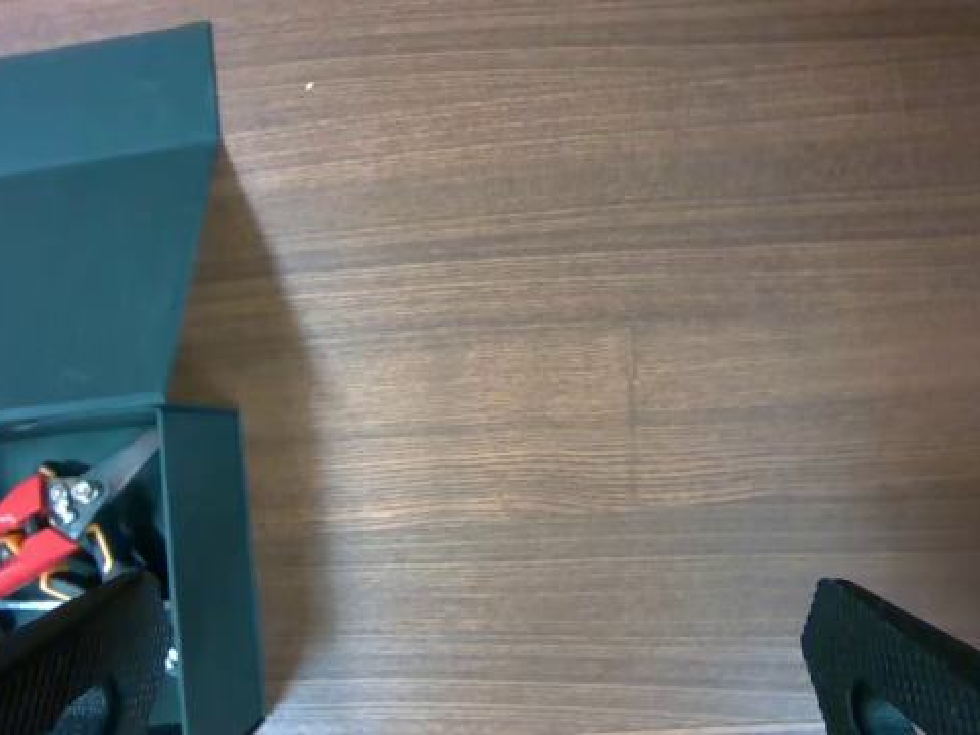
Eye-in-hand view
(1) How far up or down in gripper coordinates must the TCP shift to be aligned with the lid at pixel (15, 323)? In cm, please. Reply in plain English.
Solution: In the gripper frame, the vertical correction needed to align with the lid at pixel (15, 323) is 5.2 cm down.
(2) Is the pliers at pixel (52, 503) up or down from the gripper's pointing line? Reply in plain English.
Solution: For pointing at the pliers at pixel (52, 503), the required vertical shift in the gripper's own frame is down.
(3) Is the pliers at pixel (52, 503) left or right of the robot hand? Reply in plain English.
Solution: Relative to my fingers, the pliers at pixel (52, 503) is on my left.
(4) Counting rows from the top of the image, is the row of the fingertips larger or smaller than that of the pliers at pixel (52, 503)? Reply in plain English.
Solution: The row number is larger for the fingertips.
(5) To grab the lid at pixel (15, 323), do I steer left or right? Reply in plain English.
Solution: To center on the lid at pixel (15, 323), the arm must translate left.
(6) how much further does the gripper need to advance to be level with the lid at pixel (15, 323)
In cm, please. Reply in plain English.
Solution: Moving straight along its axis, the tool tip reaches the level of the lid at pixel (15, 323) after 25.0 cm.
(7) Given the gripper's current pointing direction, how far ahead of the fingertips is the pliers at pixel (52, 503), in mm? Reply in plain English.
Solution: The forward distance from the fingertips along the approach axis to the pliers at pixel (52, 503) is 219 mm.
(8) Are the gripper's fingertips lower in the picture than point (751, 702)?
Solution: No.
